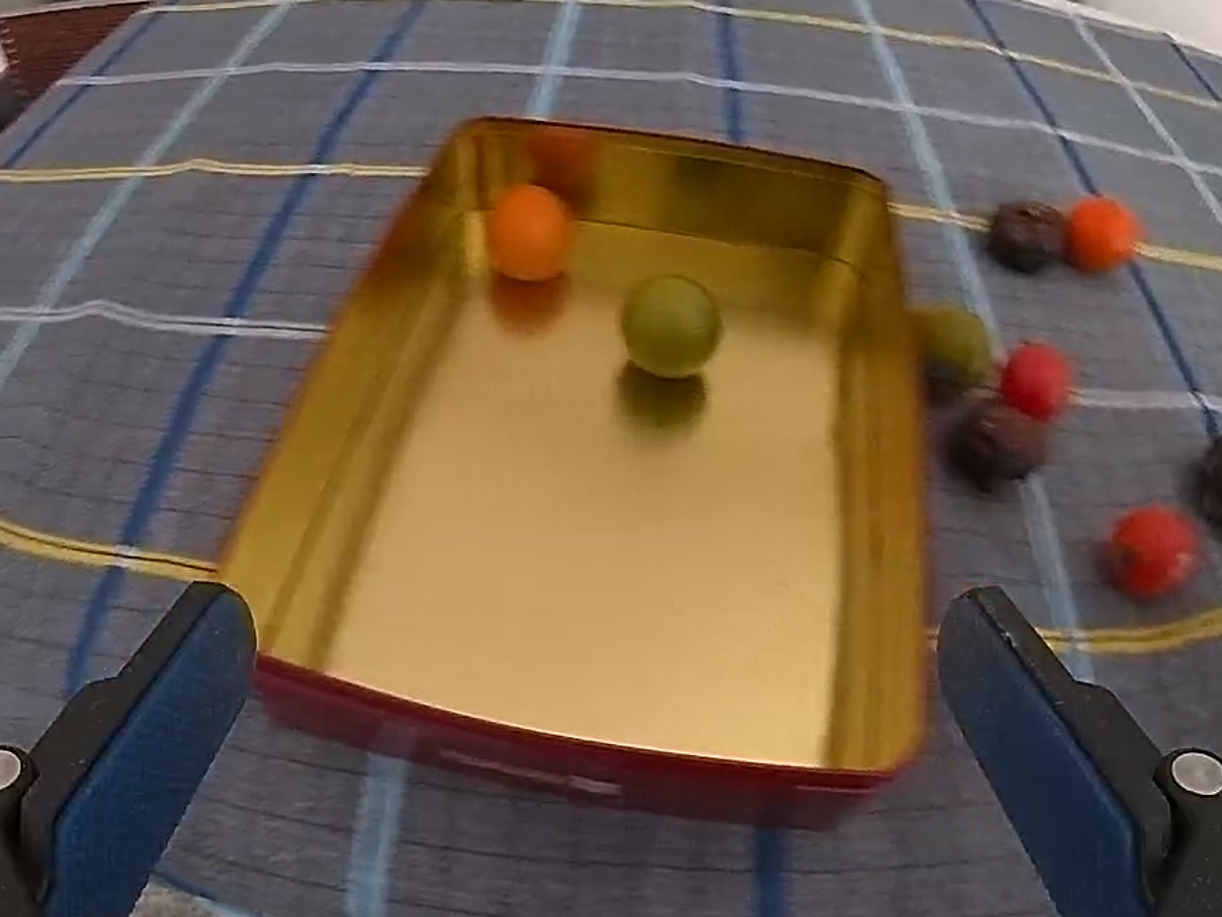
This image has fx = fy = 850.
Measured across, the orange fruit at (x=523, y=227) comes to 3.3cm.
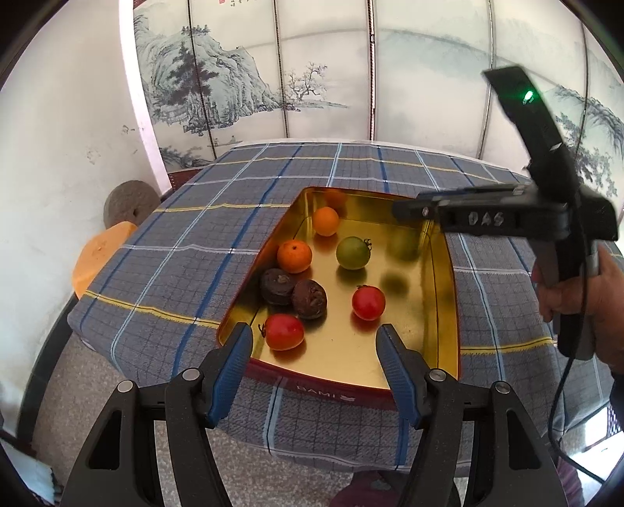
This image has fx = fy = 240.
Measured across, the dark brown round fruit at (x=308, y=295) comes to 3.1cm.
